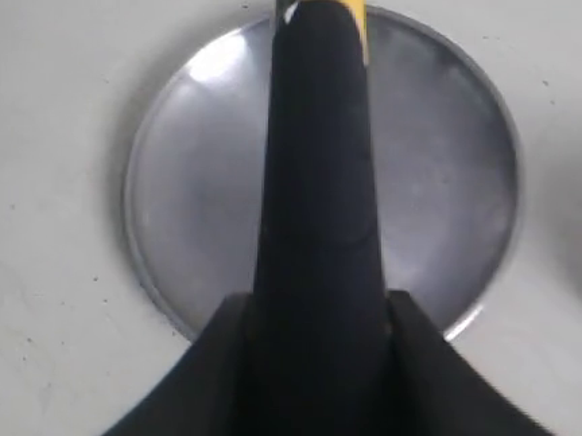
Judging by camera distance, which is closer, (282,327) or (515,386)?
(282,327)

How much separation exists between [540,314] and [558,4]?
180mm

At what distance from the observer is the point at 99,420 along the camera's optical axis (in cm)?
33.4

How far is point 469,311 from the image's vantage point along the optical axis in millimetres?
323

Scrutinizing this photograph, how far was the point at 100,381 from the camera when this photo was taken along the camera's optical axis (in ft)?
1.111

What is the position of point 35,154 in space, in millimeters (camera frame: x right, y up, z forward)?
(-143, 36, 378)

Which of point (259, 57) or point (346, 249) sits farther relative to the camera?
point (259, 57)

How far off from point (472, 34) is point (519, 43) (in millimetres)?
27

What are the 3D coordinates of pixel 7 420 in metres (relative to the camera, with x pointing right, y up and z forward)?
(-0.136, -0.097, 0.338)

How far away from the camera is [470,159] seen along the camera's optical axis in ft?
1.126

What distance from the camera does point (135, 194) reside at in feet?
1.171

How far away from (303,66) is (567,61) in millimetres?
309

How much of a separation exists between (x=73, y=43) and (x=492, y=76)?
0.247 meters

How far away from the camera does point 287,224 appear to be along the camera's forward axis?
9.4 cm

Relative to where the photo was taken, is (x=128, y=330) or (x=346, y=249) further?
(x=128, y=330)

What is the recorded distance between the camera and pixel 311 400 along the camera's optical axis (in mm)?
85

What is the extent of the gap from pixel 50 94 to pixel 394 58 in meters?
0.200

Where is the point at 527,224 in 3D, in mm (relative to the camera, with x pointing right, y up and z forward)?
(121, -3, 340)

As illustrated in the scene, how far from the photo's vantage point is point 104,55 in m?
0.393

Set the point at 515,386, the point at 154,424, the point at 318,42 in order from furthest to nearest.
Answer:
1. the point at 515,386
2. the point at 318,42
3. the point at 154,424

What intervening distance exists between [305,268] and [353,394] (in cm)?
1.7

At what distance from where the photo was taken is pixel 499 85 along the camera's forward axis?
36.3cm

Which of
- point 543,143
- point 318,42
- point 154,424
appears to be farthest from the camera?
point 543,143
